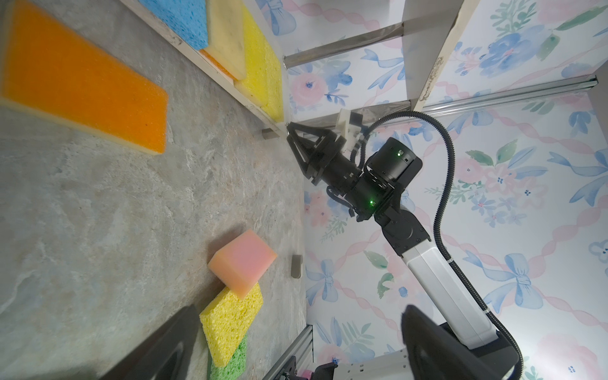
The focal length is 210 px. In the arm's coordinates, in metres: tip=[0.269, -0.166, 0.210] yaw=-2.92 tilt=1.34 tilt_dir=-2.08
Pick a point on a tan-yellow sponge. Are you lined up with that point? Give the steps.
Tan-yellow sponge: pixel (226, 317)
Going straight down, the gripper lands at: (36, 304)
Gap right in the picture ≈ 0.184 m
Gap up in the picture ≈ -0.033 m
Picture right, in the arm's axes = (cos(yaw), sin(yaw)) = (cos(-2.92), sin(-2.92)) = (-0.976, -0.220)
Picture up, in the arm's axes = (-sin(yaw), cos(yaw)) = (0.220, -0.976)
Move = gap right · picture right + gap up · picture up = 0.184 · (-0.976, -0.220) + (-0.033) · (0.220, -0.976) = (-0.187, -0.008) m
New position = tip + move = (0.269, -0.166) + (-0.187, -0.008) = (0.082, -0.174) m
Length of the move = √((-0.187)² + (-0.008)²) = 0.187 m
Lined up (within 0.02 m)? 0.187 ≥ 0.02, so no
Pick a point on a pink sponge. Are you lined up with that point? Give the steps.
Pink sponge: pixel (241, 262)
Going straight down, the gripper lands at: (36, 304)
Gap right in the picture ≈ 0.192 m
Gap up in the picture ≈ 0.037 m
Picture right, in the arm's axes = (cos(yaw), sin(yaw)) = (cos(-2.92), sin(-2.92)) = (-0.976, -0.220)
Picture up, in the arm's axes = (-sin(yaw), cos(yaw)) = (0.220, -0.976)
Move = gap right · picture right + gap up · picture up = 0.192 · (-0.976, -0.220) + 0.037 · (0.220, -0.976) = (-0.179, -0.078) m
New position = tip + move = (0.269, -0.166) + (-0.179, -0.078) = (0.090, -0.244) m
Length of the move = √((-0.179)² + (-0.078)²) = 0.195 m
Lined up (within 0.02 m)? 0.195 ≥ 0.02, so no
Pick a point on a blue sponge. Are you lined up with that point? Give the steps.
Blue sponge: pixel (182, 15)
Going straight down, the gripper lands at: (36, 304)
Gap right in the picture ≈ -0.007 m (measured in the arm's xy plane; from this camera angle, the point appears right of the landing spot)
Gap up in the picture ≈ 0.233 m
Picture right, in the arm's axes = (cos(yaw), sin(yaw)) = (cos(-2.92), sin(-2.92)) = (-0.976, -0.220)
Picture up, in the arm's axes = (-sin(yaw), cos(yaw)) = (0.220, -0.976)
Move = gap right · picture right + gap up · picture up = -0.007 · (-0.976, -0.220) + 0.233 · (0.220, -0.976) = (0.058, -0.226) m
New position = tip + move = (0.269, -0.166) + (0.058, -0.226) = (0.327, -0.392) m
Length of the move = √(0.058² + (-0.226)²) = 0.233 m
Lined up (within 0.02 m)? 0.233 ≥ 0.02, so no
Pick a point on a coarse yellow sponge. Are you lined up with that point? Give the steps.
Coarse yellow sponge: pixel (273, 108)
Going straight down, the gripper lands at: (36, 304)
Gap right in the picture ≈ 0.191 m
Gap up in the picture ≈ 0.292 m
Picture right, in the arm's axes = (cos(yaw), sin(yaw)) = (cos(-2.92), sin(-2.92)) = (-0.976, -0.220)
Picture up, in the arm's axes = (-sin(yaw), cos(yaw)) = (0.220, -0.976)
Move = gap right · picture right + gap up · picture up = 0.191 · (-0.976, -0.220) + 0.292 · (0.220, -0.976) = (-0.122, -0.327) m
New position = tip + move = (0.269, -0.166) + (-0.122, -0.327) = (0.147, -0.493) m
Length of the move = √((-0.122)² + (-0.327)²) = 0.349 m
Lined up (within 0.02 m)? 0.349 ≥ 0.02, so no
